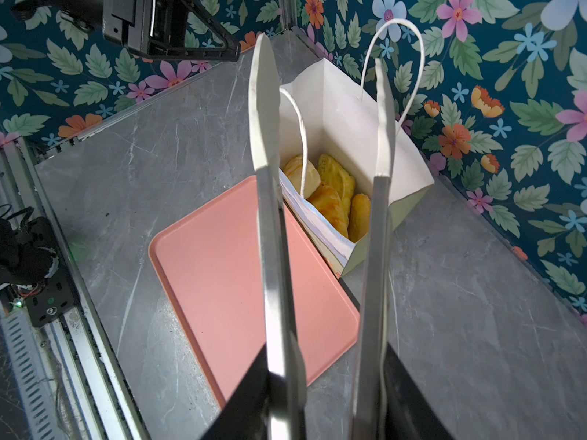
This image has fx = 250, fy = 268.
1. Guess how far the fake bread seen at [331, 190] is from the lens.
About 0.430 m.
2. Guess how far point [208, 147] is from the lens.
About 0.608 m.
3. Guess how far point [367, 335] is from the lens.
About 0.077 m.
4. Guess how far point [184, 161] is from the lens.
About 0.602 m.
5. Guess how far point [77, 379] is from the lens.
About 0.475 m.
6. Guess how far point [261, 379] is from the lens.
About 0.074 m.
